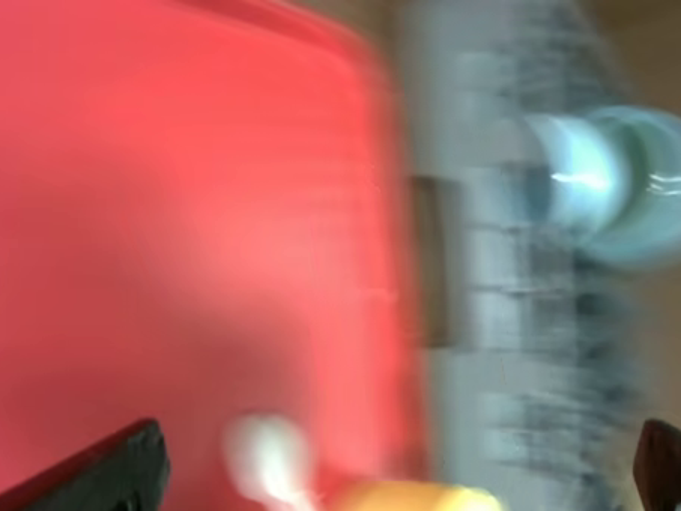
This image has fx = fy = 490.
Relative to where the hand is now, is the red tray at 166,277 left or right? Left
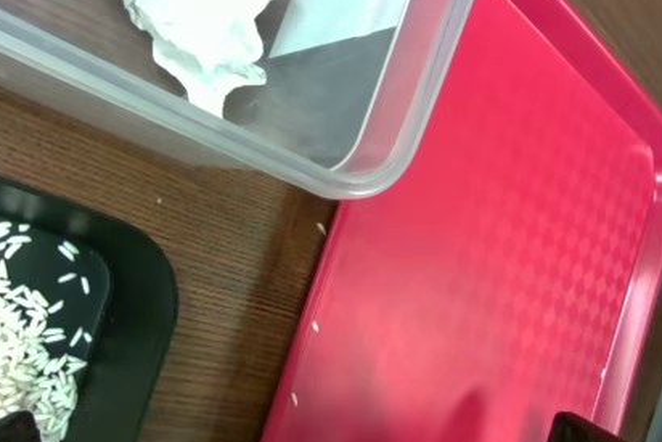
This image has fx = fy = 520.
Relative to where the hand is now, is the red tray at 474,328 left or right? Right
